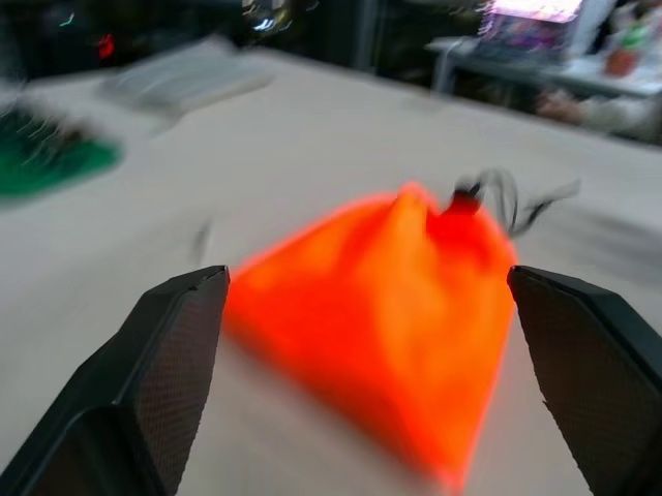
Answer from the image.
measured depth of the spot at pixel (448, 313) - 7.8 inches
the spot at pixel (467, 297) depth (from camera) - 8.3 inches
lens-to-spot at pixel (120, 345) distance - 2.5 inches
